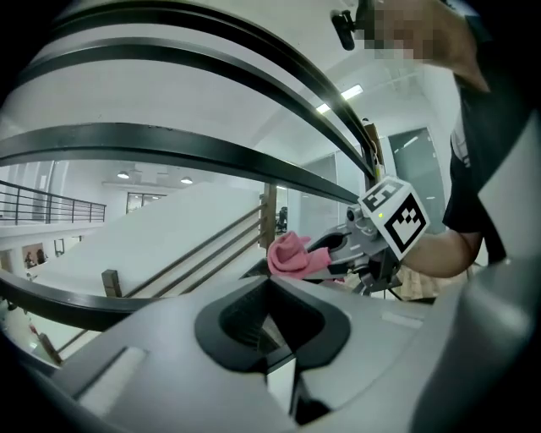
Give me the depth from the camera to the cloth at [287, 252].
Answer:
The cloth at [287, 252] is at a depth of 18cm.
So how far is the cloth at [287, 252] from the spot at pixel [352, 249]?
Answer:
The segment joining the cloth at [287, 252] and the spot at pixel [352, 249] has a length of 9cm.
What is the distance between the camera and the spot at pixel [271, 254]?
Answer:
The estimated depth of the spot at pixel [271, 254] from the camera is 17cm.
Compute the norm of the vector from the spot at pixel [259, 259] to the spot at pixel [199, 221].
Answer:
Taking depth into account, the spot at pixel [259, 259] and the spot at pixel [199, 221] are 91cm apart.
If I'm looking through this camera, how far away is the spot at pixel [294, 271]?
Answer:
Looking through the camera, the spot at pixel [294, 271] is about 16cm away.
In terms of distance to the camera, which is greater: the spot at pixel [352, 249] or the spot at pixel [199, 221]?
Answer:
Between the spot at pixel [352, 249] and the spot at pixel [199, 221], the greater distance from the camera belongs to the spot at pixel [199, 221].
